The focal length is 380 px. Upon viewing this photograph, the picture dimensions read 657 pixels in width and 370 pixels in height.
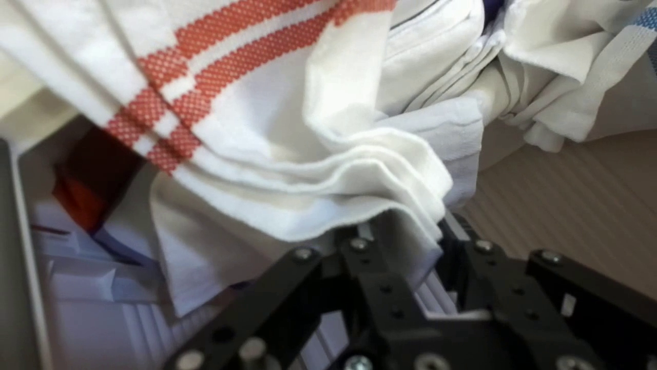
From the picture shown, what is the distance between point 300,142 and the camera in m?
0.139

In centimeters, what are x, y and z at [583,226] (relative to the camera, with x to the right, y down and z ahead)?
(22.9, 3.7, 34.2)

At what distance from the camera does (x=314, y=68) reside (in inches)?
5.21

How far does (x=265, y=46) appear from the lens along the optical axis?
0.132 m

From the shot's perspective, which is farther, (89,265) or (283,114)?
(89,265)

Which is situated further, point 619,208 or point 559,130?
point 619,208

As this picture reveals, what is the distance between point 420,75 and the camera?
0.723ft

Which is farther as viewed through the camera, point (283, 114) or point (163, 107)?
point (283, 114)

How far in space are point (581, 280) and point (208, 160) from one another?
122mm

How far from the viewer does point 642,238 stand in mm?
326

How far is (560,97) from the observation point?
22.3 cm

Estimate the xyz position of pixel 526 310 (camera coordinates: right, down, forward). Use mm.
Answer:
(48, 30, 91)

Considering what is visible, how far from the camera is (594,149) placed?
35.9cm

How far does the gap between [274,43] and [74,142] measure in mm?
133

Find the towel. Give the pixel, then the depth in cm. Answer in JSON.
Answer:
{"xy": [288, 138], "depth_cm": 14.0}

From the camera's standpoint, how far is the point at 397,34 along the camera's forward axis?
0.627ft

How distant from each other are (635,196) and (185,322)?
0.384 metres

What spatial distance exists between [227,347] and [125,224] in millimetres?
139
